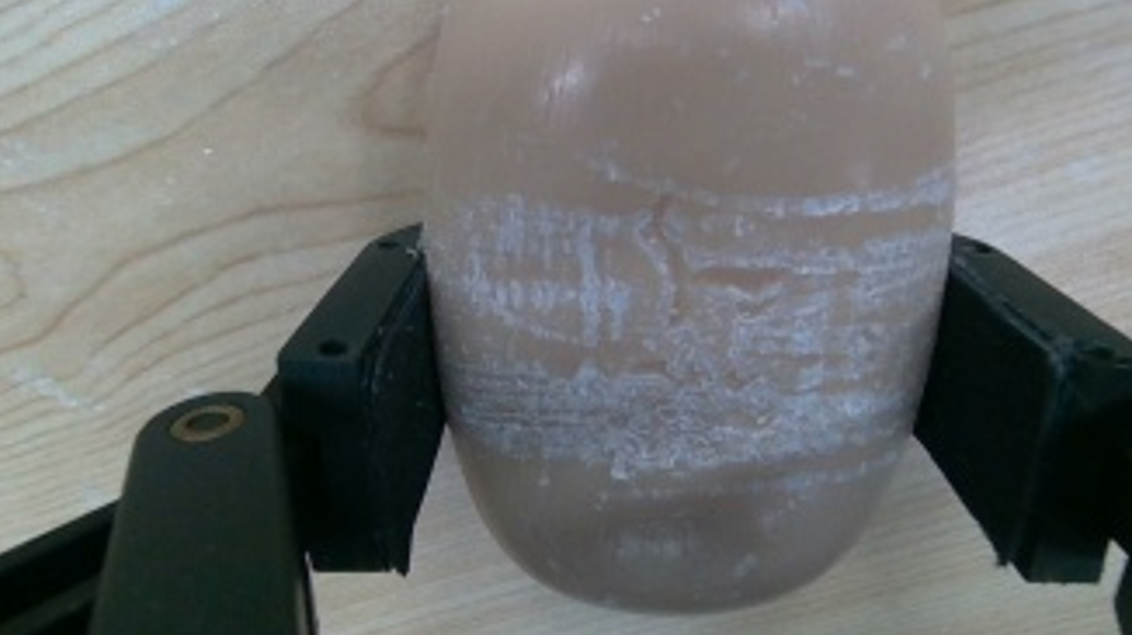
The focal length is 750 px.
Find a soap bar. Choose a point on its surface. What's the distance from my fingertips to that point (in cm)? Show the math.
Where the fingertips would meet: pixel (665, 310), depth ≈ 11.2 cm
Soap bar: pixel (692, 123), depth ≈ 7.1 cm
Forward = object depth - fingertip depth = 7.1 - 11.2 = -4.1 cm
Right of the fingertips ≈ -0.1 cm
Down from the fingertips ≈ -2.0 cm
Distance = sqrt(forward^2 + right^2 + down^2) = sqrt((-4.1)^2 + (-0.1)^2 + (-2.0)^2) = 4.6 cm
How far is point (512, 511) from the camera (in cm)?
8.5
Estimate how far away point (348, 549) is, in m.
0.075
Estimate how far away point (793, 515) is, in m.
0.083
